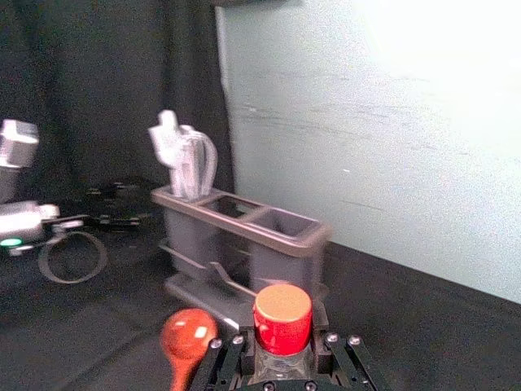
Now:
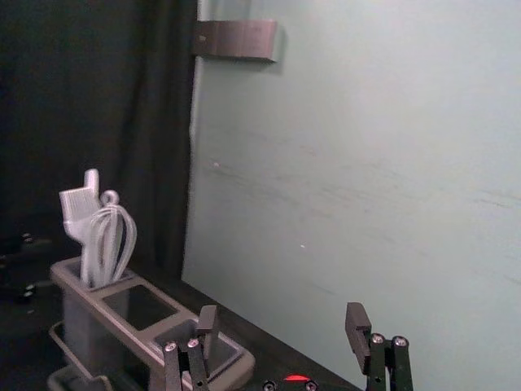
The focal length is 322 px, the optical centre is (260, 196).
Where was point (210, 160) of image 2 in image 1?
[246, 107]
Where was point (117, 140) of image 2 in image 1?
[160, 102]
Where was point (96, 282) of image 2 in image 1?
[189, 197]
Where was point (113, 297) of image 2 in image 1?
[207, 205]
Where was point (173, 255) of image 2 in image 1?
hidden
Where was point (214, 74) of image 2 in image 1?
[235, 20]
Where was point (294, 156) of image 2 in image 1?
[326, 85]
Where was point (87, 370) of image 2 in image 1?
[197, 262]
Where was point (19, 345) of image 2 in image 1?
[134, 267]
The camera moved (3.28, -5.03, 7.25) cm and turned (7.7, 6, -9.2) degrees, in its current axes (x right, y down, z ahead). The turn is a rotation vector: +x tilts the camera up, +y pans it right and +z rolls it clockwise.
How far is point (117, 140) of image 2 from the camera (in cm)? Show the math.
Same point in image 1: (160, 102)
Lens distortion: small
Without the rotation = (160, 102) rotated by (-7.7, -6, 9.2) degrees = (139, 127)
Parallax in x = 139 − 117 = 22 px
Pixels from centre = 139 − 260 = -121 px
Depth = (focal length × move right − pixels from centre × move ahead) ÷ parallax = (322 × 3.28 − (-121) × 7.25) ÷ 22 = (1056.16 − (-877.25)) ÷ 22 = 1933.41 ÷ 22 = 87.9 cm
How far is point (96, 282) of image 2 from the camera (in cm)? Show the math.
Same point in image 1: (189, 197)
Lens distortion: small
Without the rotation = (189, 197) rotated by (-7.7, -6, 9.2) degrees = (149, 226)
Parallax in y = 226 − 282 = -56 px
Pixels from centre = 226 − 196 = 30 px
Depth = (focal length × move down − pixels from centre × move ahead) ÷ parallax = (322 × (-5.03) − 30 × 7.25) ÷ (-56) = (-1619.66 − 217.5) ÷ (-56) = -1837.16 ÷ (-56) = 32.8 cm
